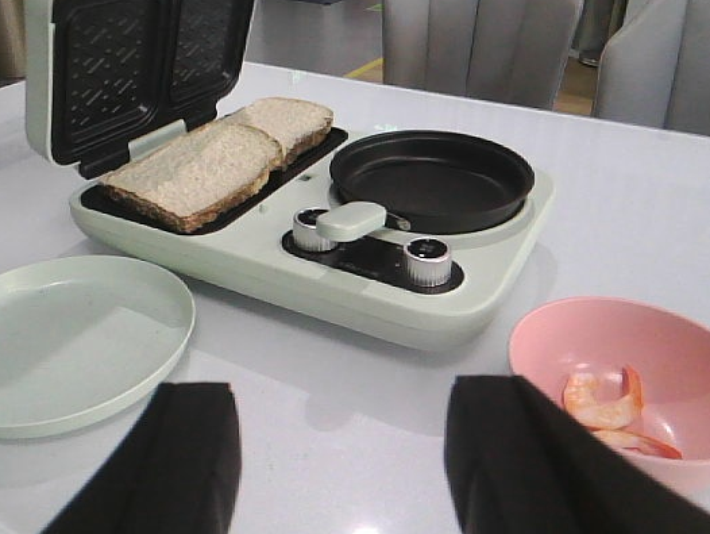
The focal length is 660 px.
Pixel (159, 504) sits 0.079 meters from the camera.
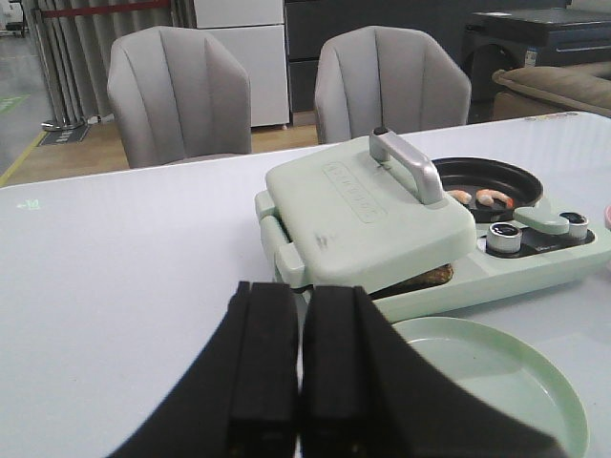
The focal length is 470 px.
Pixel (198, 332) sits 0.495 meters from the camera.
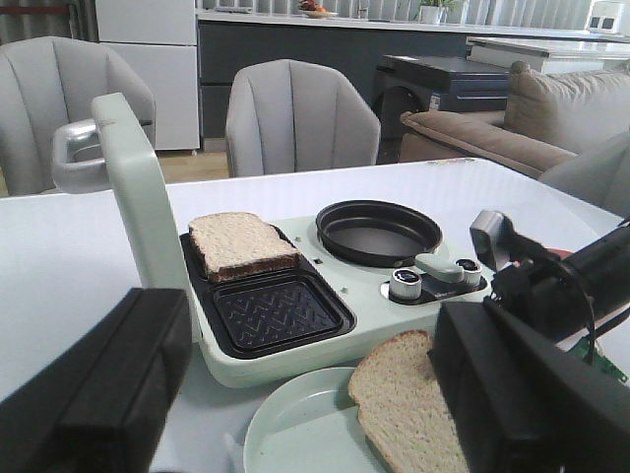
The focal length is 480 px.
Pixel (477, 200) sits 0.954 meters from the camera.
